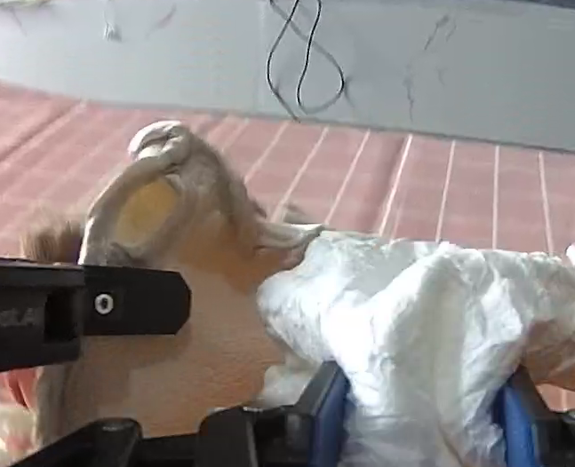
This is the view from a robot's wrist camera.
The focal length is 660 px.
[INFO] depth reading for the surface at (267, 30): 161 cm
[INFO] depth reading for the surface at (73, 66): 185 cm
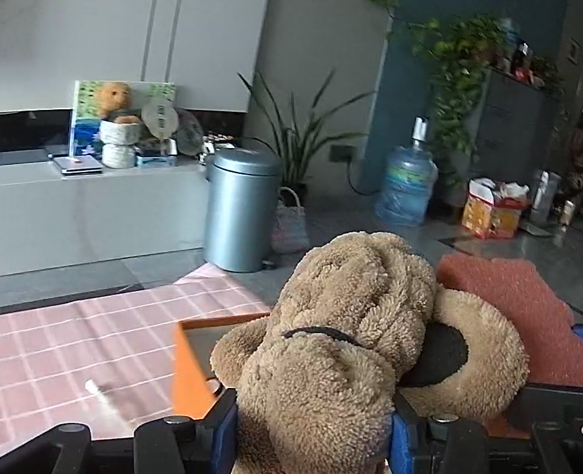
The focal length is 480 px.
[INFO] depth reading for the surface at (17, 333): 46 cm
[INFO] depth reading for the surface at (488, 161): 263 cm
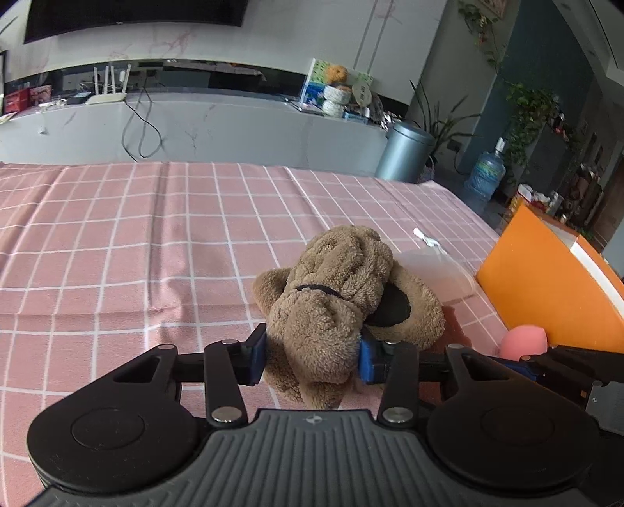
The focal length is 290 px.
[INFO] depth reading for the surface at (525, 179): 208 cm
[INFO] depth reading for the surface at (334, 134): 144 cm
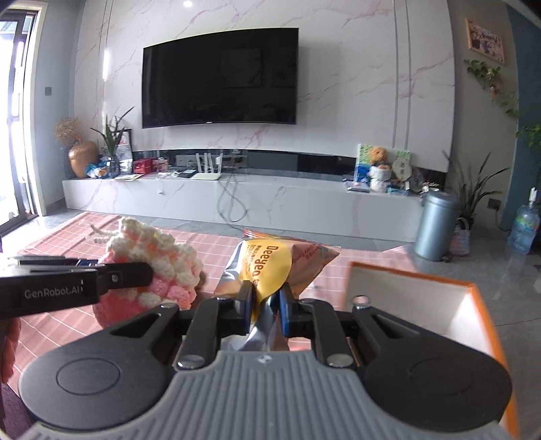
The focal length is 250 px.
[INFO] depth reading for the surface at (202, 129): 180 cm
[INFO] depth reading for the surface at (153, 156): 197 cm
